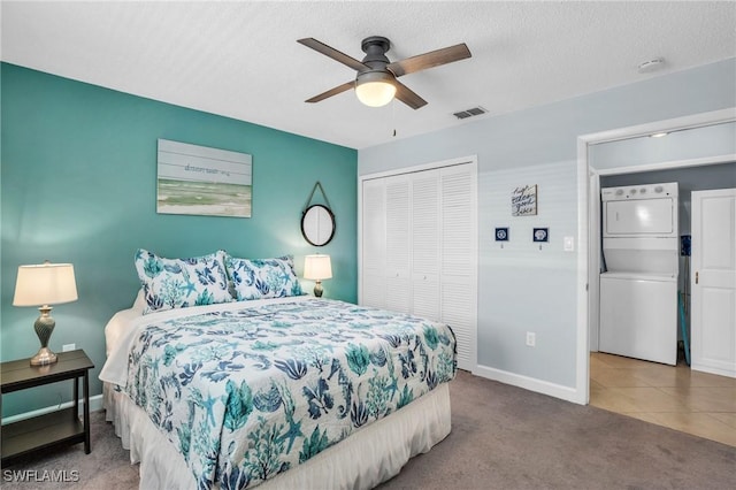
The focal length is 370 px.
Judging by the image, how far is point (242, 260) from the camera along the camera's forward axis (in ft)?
10.7

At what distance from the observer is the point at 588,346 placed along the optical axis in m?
3.01

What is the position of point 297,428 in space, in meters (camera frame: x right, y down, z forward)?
(-0.30, 0.77, 1.55)

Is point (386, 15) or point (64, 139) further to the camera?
point (64, 139)

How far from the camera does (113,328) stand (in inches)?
102

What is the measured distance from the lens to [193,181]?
131 inches

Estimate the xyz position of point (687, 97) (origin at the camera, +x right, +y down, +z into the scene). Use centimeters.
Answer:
(220, -102, 254)

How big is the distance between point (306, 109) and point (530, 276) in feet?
8.25

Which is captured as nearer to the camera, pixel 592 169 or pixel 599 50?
pixel 599 50

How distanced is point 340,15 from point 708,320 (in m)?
4.39

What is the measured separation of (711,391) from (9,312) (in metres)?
5.51

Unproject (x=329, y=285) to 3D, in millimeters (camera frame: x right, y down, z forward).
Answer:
(-466, 494, 4457)

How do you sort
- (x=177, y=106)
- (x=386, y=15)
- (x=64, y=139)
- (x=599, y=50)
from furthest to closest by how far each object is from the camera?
(x=177, y=106)
(x=64, y=139)
(x=599, y=50)
(x=386, y=15)

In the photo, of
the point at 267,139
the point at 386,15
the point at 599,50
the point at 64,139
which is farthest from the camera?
the point at 267,139

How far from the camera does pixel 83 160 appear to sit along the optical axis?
2.77 meters

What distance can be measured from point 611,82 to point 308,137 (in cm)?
292

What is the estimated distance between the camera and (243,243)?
3.68m

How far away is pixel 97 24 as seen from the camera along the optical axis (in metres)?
2.04

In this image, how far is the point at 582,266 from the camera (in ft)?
9.78

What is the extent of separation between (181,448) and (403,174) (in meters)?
3.44

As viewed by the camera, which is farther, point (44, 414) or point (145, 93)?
point (145, 93)

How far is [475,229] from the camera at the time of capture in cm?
365

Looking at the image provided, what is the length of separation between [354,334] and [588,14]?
2.12 m
